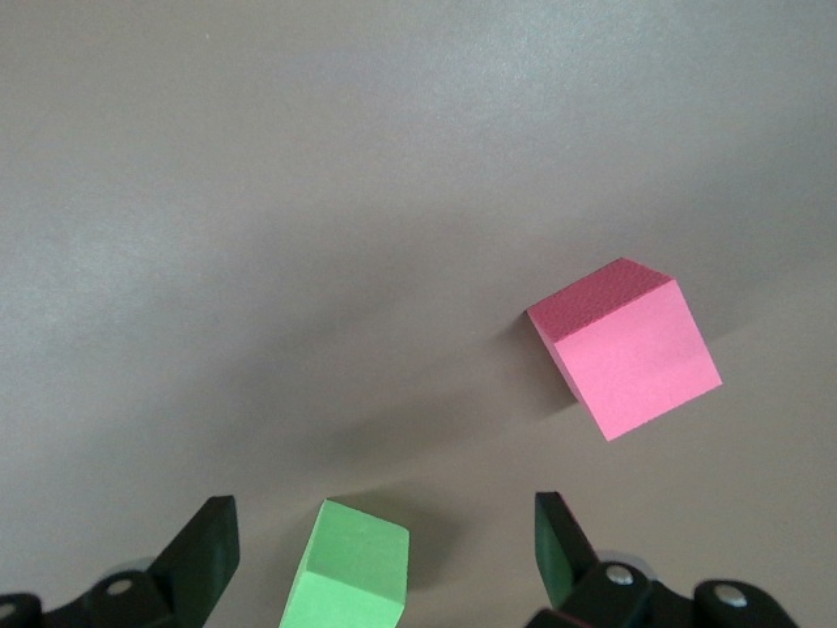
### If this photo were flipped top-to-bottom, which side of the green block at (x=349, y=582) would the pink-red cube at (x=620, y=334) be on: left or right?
Right

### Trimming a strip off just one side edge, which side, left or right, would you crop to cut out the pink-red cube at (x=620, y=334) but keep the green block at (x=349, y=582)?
Right

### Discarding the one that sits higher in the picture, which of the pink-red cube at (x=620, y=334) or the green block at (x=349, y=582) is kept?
The green block

